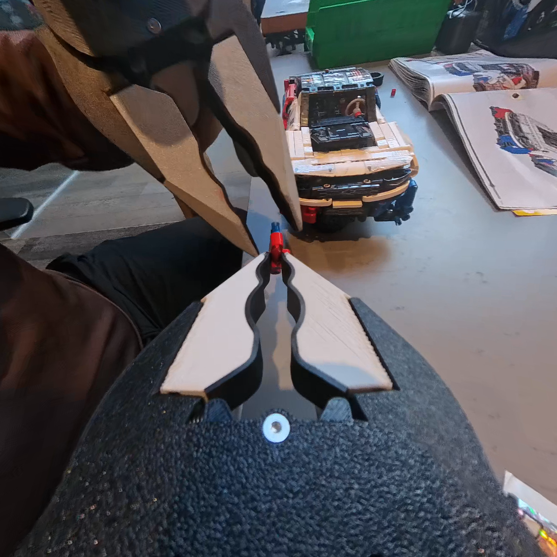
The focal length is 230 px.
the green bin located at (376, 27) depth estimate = 513 mm
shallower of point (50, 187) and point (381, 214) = point (381, 214)
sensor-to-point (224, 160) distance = 1734 mm
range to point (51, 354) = 192 mm
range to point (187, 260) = 382 mm
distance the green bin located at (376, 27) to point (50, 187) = 2441 mm
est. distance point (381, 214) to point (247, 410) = 194 mm
